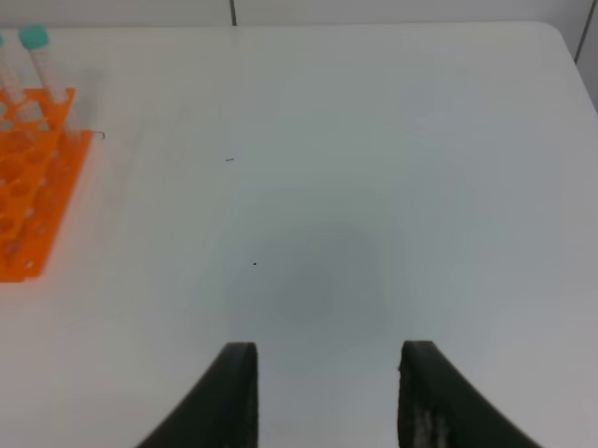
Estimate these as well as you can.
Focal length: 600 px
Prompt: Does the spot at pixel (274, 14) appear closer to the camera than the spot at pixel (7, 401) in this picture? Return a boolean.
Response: false

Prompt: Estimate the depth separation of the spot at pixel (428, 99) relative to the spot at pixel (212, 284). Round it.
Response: 14 centimeters

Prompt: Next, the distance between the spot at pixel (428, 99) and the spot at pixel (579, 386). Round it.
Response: 32 centimeters

